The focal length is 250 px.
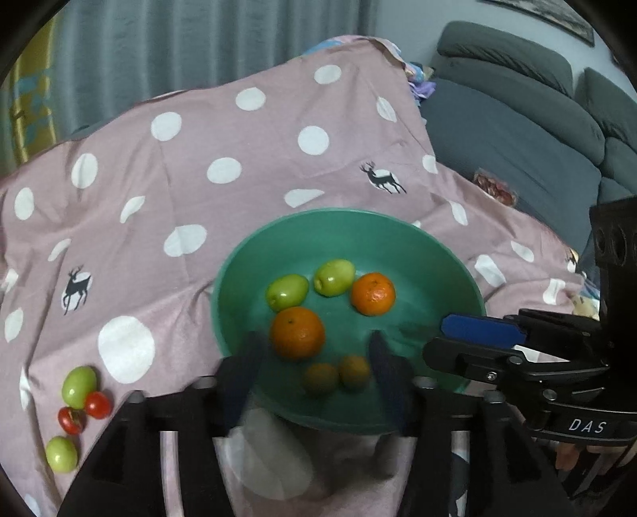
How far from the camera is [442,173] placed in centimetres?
53.2

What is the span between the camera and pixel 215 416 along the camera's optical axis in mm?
68

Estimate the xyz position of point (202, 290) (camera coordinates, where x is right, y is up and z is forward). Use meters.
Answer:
(-0.109, -0.018, 0.217)

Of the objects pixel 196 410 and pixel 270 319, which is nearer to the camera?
pixel 196 410

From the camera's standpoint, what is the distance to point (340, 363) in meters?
0.185

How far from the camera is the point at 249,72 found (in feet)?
2.403

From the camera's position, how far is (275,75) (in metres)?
0.450

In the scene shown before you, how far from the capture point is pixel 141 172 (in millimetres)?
375

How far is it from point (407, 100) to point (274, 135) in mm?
347

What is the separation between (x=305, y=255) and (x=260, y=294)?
6.3 cm

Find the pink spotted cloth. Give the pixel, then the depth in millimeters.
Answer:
(238,139), 448 millimeters

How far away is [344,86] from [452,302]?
531 mm

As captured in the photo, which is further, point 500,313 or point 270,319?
point 500,313

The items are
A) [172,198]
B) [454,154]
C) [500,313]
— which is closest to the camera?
[500,313]

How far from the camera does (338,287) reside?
24.5 centimetres

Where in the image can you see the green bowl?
(418,238)

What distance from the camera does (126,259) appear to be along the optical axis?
27.8 centimetres

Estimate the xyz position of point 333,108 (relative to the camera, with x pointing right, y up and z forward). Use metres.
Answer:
(0.038, 0.373, 0.469)

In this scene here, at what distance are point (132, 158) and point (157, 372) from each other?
43.2 centimetres
